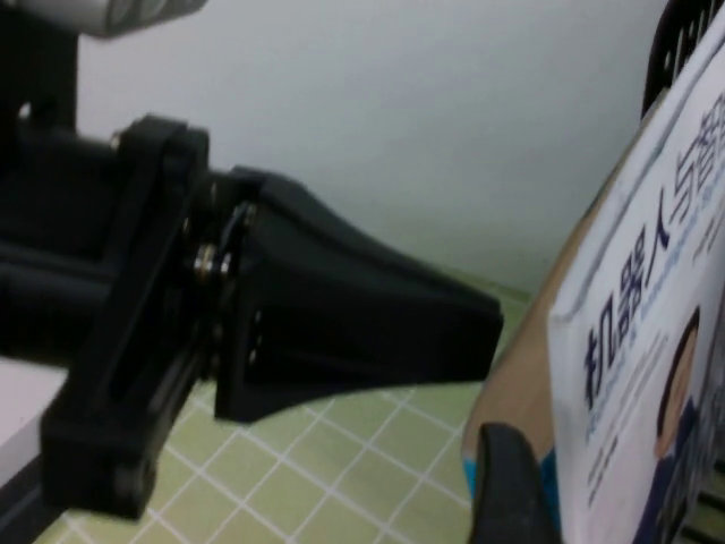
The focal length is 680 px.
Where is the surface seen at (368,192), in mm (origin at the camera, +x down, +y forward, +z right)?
(-81, 623, 14)

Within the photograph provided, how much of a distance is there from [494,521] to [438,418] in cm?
39.4

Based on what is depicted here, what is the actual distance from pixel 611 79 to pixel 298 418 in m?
0.317

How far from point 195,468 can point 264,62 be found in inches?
13.46

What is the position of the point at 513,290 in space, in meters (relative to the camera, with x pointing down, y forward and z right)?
(0.009, 0.586, 0.137)

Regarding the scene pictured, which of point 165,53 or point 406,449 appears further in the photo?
point 165,53

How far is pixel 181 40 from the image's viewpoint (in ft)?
2.092

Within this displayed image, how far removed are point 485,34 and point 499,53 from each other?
16mm

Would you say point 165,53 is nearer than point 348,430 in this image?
No

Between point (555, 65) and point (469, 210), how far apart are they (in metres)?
0.143

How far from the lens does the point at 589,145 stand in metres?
0.485

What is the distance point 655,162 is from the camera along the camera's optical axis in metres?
0.152

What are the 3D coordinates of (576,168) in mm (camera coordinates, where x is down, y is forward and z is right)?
(-82, 499, 161)

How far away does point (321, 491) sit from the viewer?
0.454 metres

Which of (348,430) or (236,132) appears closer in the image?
(348,430)

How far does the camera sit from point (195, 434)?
20.30 inches

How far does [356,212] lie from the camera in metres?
0.648

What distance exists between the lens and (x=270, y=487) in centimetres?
46.6

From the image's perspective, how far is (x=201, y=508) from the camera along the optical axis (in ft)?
1.537

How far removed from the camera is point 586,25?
0.440 m

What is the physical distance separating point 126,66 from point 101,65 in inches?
1.54
